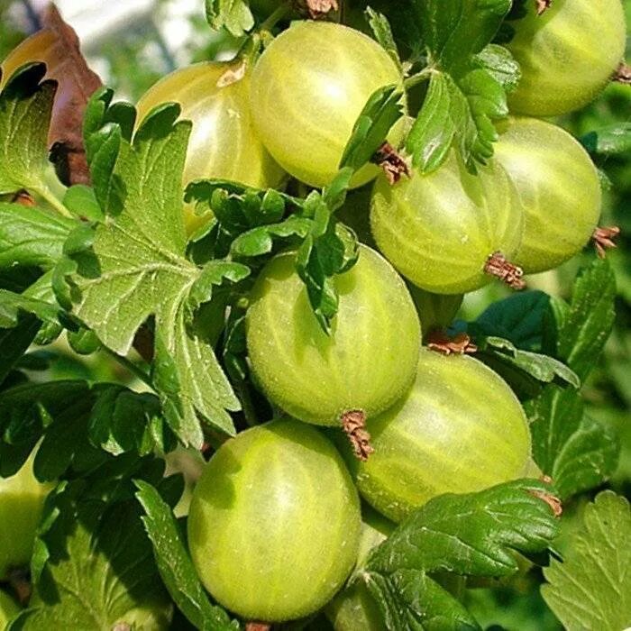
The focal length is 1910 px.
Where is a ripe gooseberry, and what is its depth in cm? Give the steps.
Pixel: (275, 522)
Endpoints: (262, 619), (286, 419)
Apparent size = sqrt((286 - 262)**2 + (619 - 419)**2) = 201 px
Real size ~ 2.2 cm
Depth = focal length * real size / apparent size = 1910 * 2.2 / 201 = 20.9 cm
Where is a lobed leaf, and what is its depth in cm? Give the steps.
Pixel: (150, 269)
Endpoints: (106, 94), (185, 443)
Apparent size = sqrt((185 - 106)**2 + (443 - 94)**2) = 358 px
Real size ~ 3.8 cm
Depth = focal length * real size / apparent size = 1910 * 3.8 / 358 = 20.3 cm
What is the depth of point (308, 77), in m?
0.207
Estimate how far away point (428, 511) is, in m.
0.211
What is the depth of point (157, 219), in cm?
20.7
